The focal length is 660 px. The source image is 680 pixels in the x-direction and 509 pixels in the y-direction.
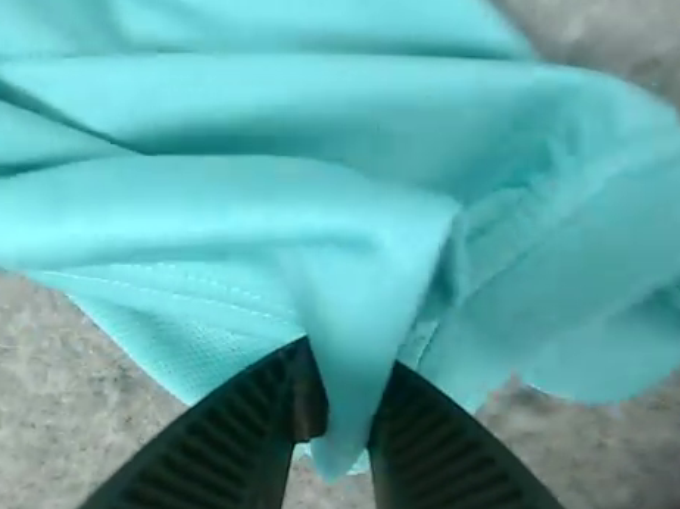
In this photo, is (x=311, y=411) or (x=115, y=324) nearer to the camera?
(x=311, y=411)

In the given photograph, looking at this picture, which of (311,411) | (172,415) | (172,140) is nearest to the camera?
(311,411)

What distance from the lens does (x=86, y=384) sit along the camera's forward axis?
0.179m

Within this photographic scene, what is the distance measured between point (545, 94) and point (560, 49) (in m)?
0.022

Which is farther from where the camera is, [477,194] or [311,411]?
[477,194]

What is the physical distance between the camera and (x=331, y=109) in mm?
137

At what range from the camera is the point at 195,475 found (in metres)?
0.093

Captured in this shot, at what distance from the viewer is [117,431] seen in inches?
7.23

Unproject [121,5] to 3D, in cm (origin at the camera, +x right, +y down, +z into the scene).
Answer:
(-4.4, -5.1, 13.8)

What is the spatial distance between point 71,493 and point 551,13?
177 mm

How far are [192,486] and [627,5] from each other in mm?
130

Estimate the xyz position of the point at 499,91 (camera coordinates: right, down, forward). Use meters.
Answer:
(0.032, -0.033, 0.133)

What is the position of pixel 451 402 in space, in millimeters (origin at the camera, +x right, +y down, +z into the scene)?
(19, 25, 111)

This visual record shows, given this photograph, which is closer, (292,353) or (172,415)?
(292,353)

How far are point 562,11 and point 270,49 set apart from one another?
0.212 ft

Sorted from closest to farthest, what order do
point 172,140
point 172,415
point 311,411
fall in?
point 311,411, point 172,140, point 172,415

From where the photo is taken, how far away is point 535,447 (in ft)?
0.606

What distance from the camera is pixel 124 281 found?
0.149m

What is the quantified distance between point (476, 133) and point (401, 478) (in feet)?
0.243

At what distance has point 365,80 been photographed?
13.4cm

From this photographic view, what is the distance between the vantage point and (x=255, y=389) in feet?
0.373

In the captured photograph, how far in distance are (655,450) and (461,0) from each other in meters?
0.136

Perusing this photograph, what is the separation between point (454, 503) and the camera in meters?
0.090
